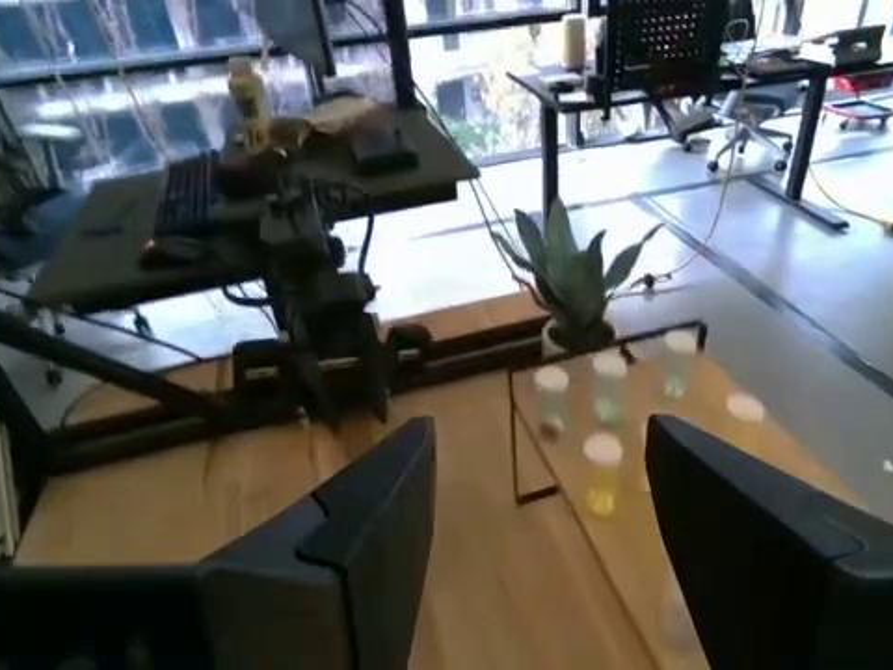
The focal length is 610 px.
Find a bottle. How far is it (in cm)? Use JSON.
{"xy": [248, 90], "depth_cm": 112.7}
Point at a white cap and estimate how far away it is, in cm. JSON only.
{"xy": [603, 447], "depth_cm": 41.7}
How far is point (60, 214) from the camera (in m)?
2.19
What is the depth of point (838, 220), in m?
2.96
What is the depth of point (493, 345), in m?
0.87
